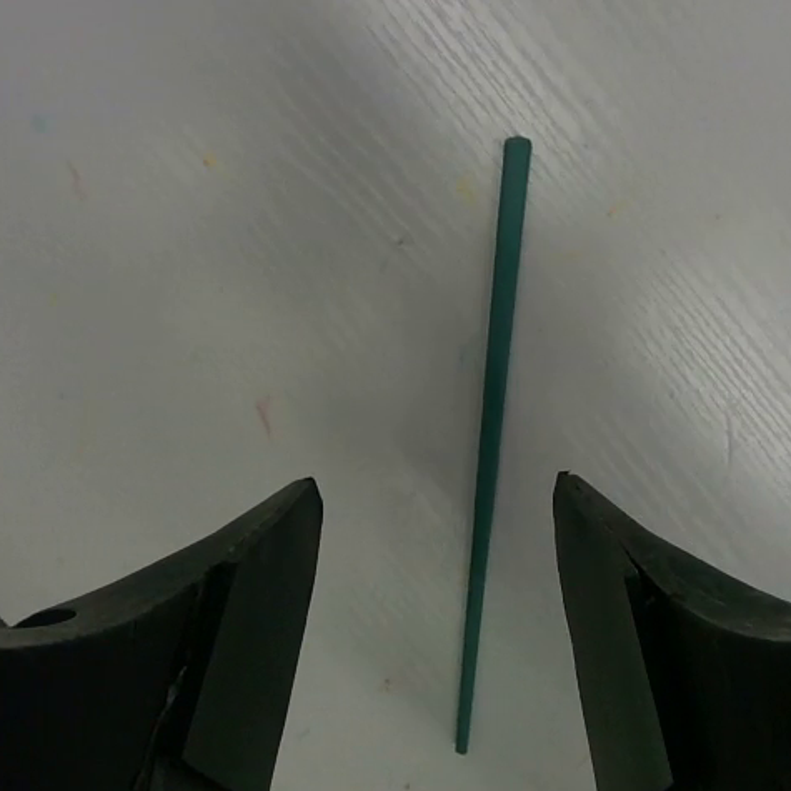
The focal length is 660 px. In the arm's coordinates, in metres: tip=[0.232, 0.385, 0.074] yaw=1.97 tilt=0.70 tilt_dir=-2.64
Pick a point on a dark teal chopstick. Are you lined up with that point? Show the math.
Dark teal chopstick: at (490, 450)
Spot straight below the gripper: (452, 450)
Error right in the image ≈ 0.011 m
Error up in the image ≈ 0.000 m
Image right, in the arm's axes = (cos(yaw), sin(yaw)) = (cos(1.97), sin(1.97)) = (-0.389, 0.921)
Image up, in the arm's axes = (-sin(yaw), cos(yaw)) = (-0.921, -0.389)
Move = error right × image right + error up × image up = 0.011 × (-0.389, 0.921) + 0.000 × (-0.921, -0.389) = (-0.004, 0.010) m
New position = tip + move = (0.232, 0.385) + (-0.004, 0.010) = (0.228, 0.395) m
Distance to move = √((-0.004)² + 0.010²) = 0.011 m
Lined up (within 0.02 m)? 0.011 < 0.02, so yes
